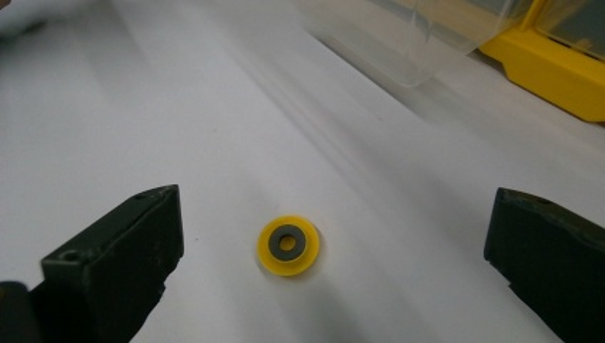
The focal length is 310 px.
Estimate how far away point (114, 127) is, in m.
0.215
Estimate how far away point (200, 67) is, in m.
0.239
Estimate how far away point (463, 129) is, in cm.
17.8
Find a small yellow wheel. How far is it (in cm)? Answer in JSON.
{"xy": [288, 239], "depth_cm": 15.1}
